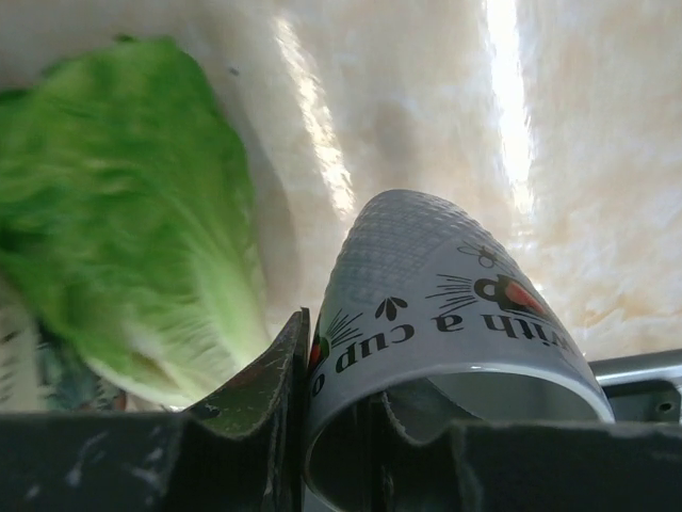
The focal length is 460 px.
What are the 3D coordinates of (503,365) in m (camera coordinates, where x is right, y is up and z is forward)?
(0.028, -0.019, 0.080)

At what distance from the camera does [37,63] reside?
21.7cm

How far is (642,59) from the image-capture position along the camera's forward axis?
19.4 centimetres

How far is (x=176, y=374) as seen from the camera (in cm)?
20.7

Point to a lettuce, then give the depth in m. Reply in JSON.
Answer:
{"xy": [111, 224], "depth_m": 0.161}

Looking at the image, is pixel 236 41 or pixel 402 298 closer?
pixel 402 298

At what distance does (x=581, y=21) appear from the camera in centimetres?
18.9

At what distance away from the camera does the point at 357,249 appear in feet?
0.421

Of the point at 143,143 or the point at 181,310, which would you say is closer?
the point at 143,143

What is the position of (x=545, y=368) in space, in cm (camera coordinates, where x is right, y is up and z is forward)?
(3.7, -2.0, 8.1)

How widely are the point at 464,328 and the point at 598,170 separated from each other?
0.580ft

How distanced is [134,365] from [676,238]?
27.1cm

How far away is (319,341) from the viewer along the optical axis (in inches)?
4.43

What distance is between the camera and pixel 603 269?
0.249m

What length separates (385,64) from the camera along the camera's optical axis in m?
0.205

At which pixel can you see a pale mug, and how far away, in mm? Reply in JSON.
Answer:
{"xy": [440, 310], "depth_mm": 92}

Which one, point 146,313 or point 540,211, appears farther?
point 540,211

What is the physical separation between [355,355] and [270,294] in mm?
190

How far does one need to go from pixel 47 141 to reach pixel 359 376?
0.127m
